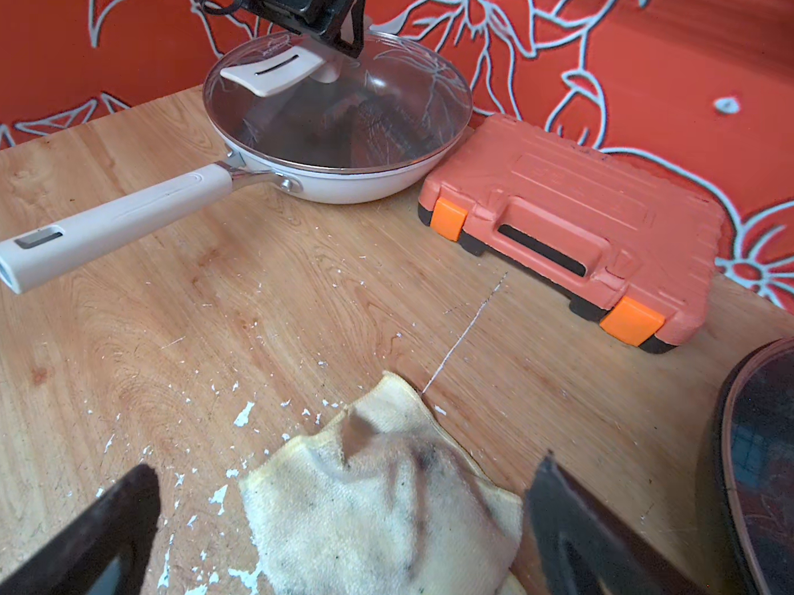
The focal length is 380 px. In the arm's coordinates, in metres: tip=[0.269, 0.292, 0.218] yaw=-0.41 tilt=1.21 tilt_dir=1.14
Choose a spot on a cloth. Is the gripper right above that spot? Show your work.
Cloth: pixel (379, 518)
Where the gripper would land: (330, 578)
Error right in the image ~ 0.031 m
Error up in the image ~ 0.030 m
Image right, in the arm's axes = (cos(yaw), sin(yaw)) = (cos(-0.41), sin(-0.41)) = (0.917, -0.399)
Image up, in the arm's axes = (-sin(yaw), cos(yaw)) = (0.399, 0.917)
Move = error right * image right + error up * image up = 0.031 * (0.917, -0.399) + 0.030 * (0.399, 0.917) = (0.040, 0.015) m
Goal = tip + move = (0.269, 0.292) + (0.040, 0.015) = (0.309, 0.307) m
Length of the move = sqrt(0.040**2 + 0.015**2) = 0.043 m
Lined up (within 0.02 m)? 0.043 >= 0.02, so no
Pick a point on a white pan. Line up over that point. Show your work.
White pan: pixel (333, 186)
Where the gripper would land: (330, 578)
Error right in the image ~ -0.010 m
Error up in the image ~ 0.280 m
Image right, in the arm's axes = (cos(yaw), sin(yaw)) = (cos(-0.41), sin(-0.41)) = (0.917, -0.399)
Image up, in the arm's axes = (-sin(yaw), cos(yaw)) = (0.399, 0.917)
Move = error right * image right + error up * image up = -0.010 * (0.917, -0.399) + 0.280 * (0.399, 0.917) = (0.103, 0.261) m
Goal = tip + move = (0.269, 0.292) + (0.103, 0.261) = (0.372, 0.553) m
Length of the move = sqrt(0.103**2 + 0.261**2) = 0.281 m
Lined up to begin with (within 0.02 m)? 0.281 >= 0.02, so no
